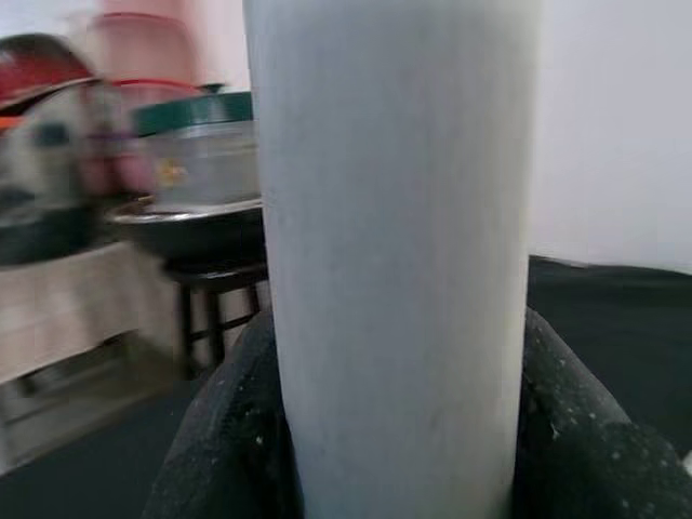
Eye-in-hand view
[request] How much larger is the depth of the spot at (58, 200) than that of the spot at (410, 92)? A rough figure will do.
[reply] Something like 32 in.
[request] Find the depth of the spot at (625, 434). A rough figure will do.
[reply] I'd say 2 in.
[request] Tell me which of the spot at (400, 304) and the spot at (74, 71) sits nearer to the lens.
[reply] Going with the spot at (400, 304).
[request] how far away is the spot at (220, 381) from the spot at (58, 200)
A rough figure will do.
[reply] Looks like 38 in.
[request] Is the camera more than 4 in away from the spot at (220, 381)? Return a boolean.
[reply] False
